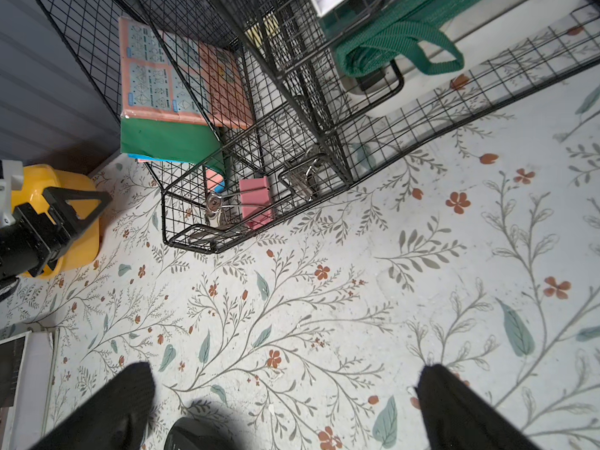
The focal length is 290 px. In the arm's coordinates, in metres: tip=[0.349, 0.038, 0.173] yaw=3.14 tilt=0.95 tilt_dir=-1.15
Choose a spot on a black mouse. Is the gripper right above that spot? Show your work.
Black mouse: at (201, 447)
Going straight down, the gripper lands at: (394, 354)
Offset right in the picture ≈ -0.170 m
Offset up in the picture ≈ -0.076 m
Picture right, in the arm's axes = (cos(yaw), sin(yaw)) = (cos(3.14), sin(3.14)) = (-1.000, 0.002)
Picture up, in the arm's axes = (-sin(yaw), cos(yaw)) = (-0.002, -1.000)
Move = offset right * picture right + offset up * picture up = -0.170 * (-1.000, 0.002) + (-0.076) * (-0.002, -1.000) = (0.170, 0.076) m
New position = tip + move = (0.349, 0.038) + (0.170, 0.076) = (0.519, 0.114) m
Distance to move = sqrt(0.170^2 + 0.076^2) = 0.186 m
Lined up (within 0.02 m)? 0.186 >= 0.02, so no
